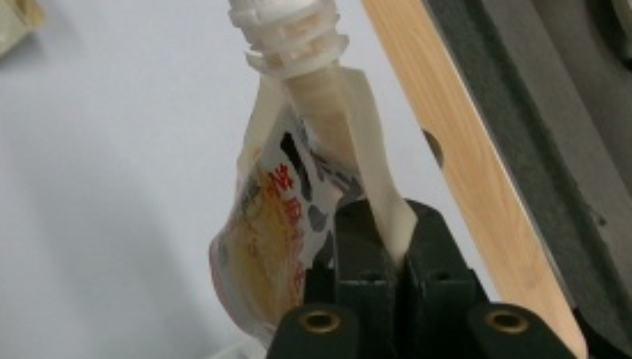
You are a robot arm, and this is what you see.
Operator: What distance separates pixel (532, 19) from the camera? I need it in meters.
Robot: around 1.539 metres
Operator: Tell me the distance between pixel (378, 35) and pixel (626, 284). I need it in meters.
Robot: around 1.294 metres
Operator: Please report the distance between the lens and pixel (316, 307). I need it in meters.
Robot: around 0.073 metres
